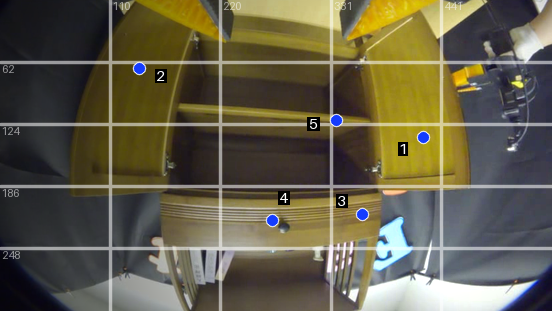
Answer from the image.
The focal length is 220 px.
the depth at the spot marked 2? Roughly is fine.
About 11in.
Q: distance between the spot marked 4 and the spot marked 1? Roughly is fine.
Estimated: 16in.
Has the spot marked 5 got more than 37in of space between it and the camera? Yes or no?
no
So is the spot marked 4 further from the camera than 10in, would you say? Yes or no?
yes
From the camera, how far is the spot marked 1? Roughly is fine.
Looks like 15in.
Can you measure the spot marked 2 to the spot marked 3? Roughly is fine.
Looks like 24in.
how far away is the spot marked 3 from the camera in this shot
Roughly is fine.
It's about 21in away.
